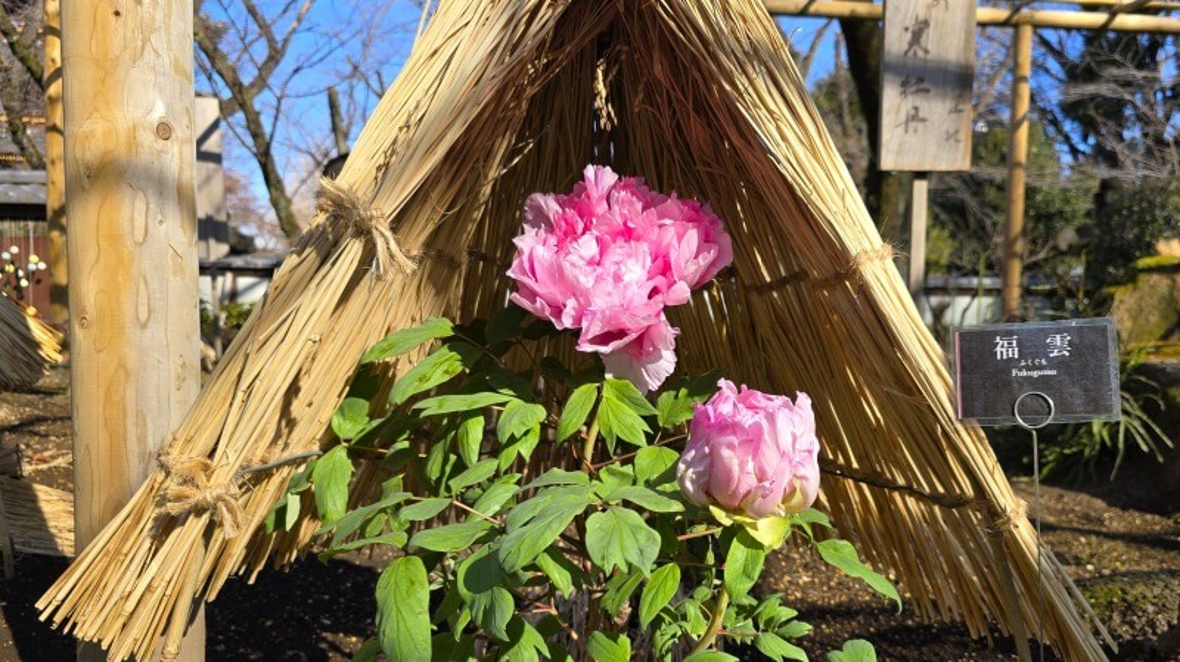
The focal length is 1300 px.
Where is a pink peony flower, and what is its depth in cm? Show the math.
Location: (617, 269)
Edge pixels: (525, 218), (685, 301)
Size in the image = √((685 − 525)² + (301 − 218)²) = 180 px
Actual size ≈ 15.4 cm
Depth = focal length × actual size / size in the image = 1300 × 15.4 / 180 = 111.2 cm
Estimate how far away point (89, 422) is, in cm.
122.1
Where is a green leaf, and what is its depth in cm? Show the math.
Location: (459, 403)
Edge pixels: (412, 407), (511, 397)
Size in the image = √((511 − 412)² + (407 − 397)²) = 100 px
Actual size ≈ 8.1 cm
Depth = focal length × actual size / size in the image = 1300 × 8.1 / 100 = 105.3 cm
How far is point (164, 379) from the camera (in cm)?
124.0
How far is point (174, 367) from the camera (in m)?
1.249
